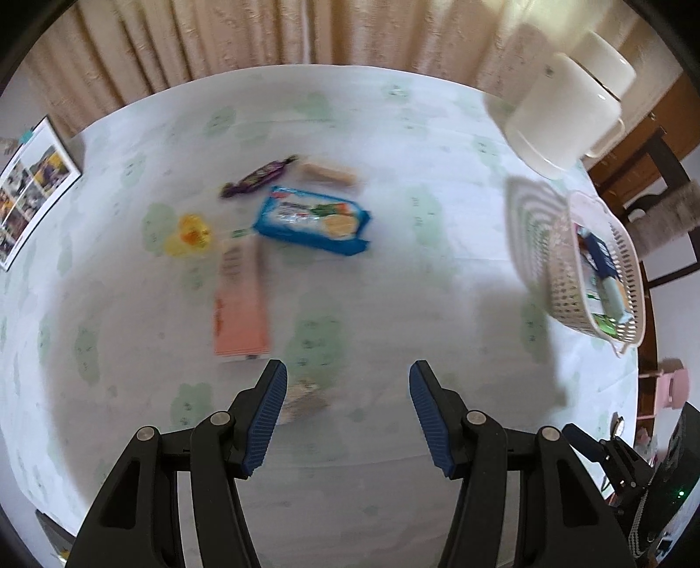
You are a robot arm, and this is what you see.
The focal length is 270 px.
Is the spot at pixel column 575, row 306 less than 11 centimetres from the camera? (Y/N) N
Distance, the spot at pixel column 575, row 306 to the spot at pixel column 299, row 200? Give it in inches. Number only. 10.4
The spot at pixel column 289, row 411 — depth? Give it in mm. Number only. 192
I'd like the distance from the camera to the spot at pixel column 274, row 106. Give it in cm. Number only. 27.1
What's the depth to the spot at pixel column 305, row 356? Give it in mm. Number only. 206
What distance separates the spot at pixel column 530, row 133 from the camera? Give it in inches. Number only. 10.0
